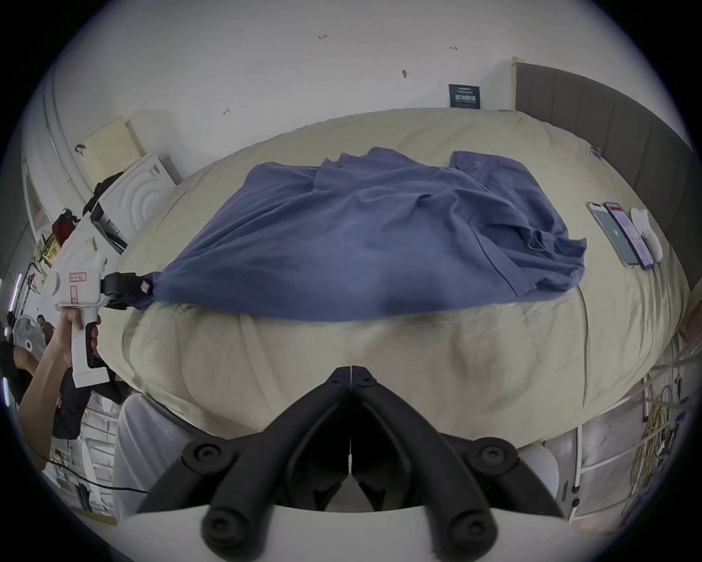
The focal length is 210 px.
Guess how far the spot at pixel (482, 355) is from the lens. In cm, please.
14.2 centimetres
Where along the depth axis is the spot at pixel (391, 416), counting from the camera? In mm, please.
64 millimetres
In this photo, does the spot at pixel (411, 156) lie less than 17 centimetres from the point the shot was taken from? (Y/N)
N
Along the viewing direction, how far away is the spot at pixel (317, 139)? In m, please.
0.555 metres
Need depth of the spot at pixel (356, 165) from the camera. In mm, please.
331 millimetres
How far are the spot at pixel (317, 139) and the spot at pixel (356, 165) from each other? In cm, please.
35.0 centimetres
